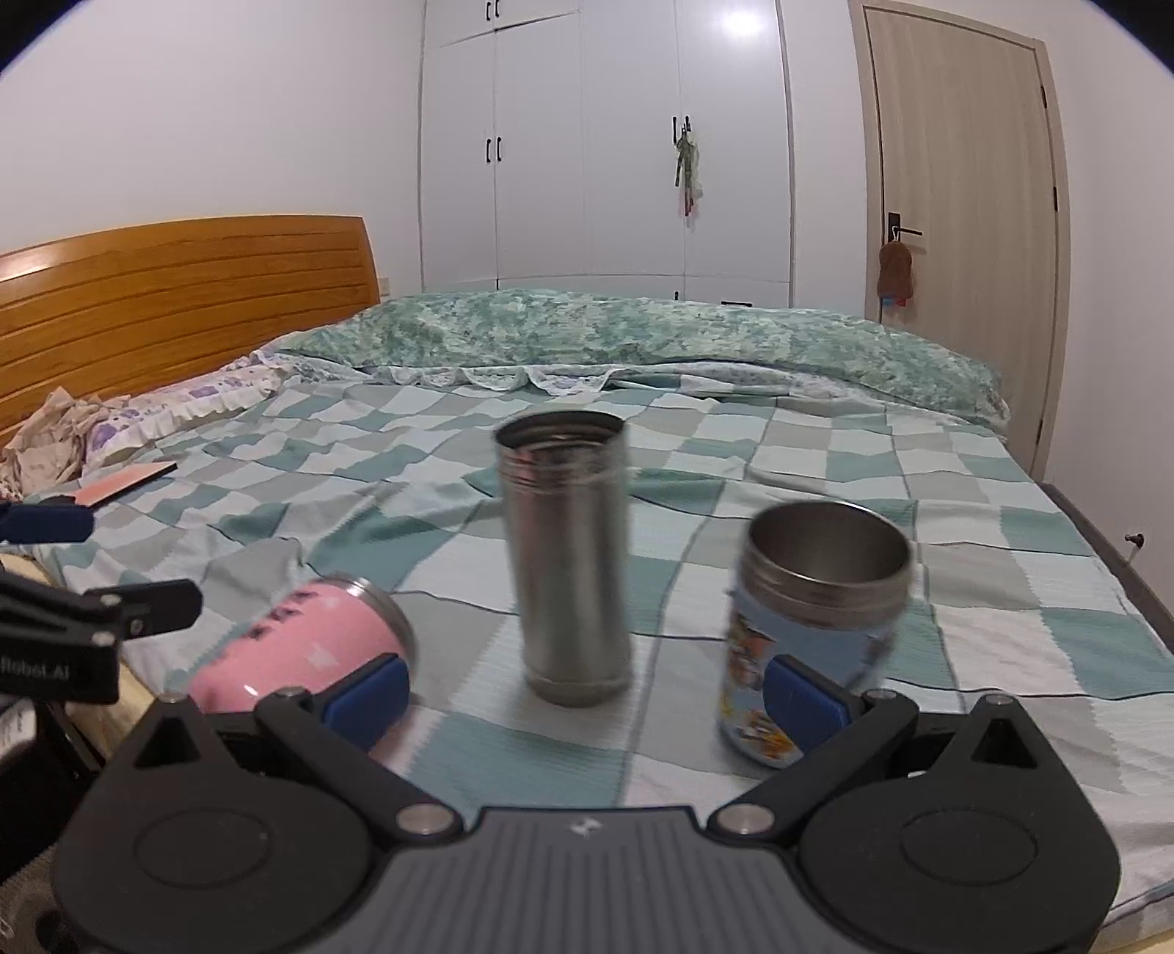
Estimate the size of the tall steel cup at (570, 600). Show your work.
Real span ≈ 15.5 cm
Edge pixels: (558, 411), (577, 705)
Apparent span = √((577 − 558)² + (705 − 411)²) = 295 px
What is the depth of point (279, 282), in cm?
155.5
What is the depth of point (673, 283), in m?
2.038
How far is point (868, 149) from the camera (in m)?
1.518
